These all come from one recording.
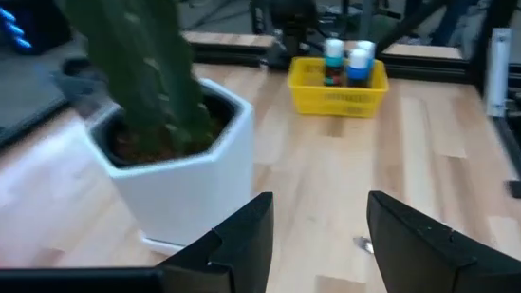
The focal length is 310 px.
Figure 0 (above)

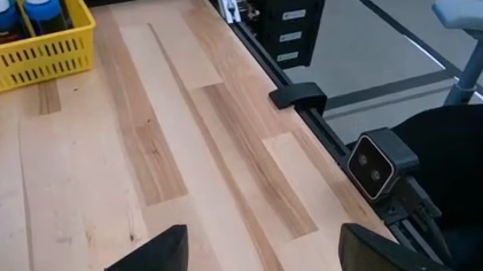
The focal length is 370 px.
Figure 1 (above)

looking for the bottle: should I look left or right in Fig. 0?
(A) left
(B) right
(B) right
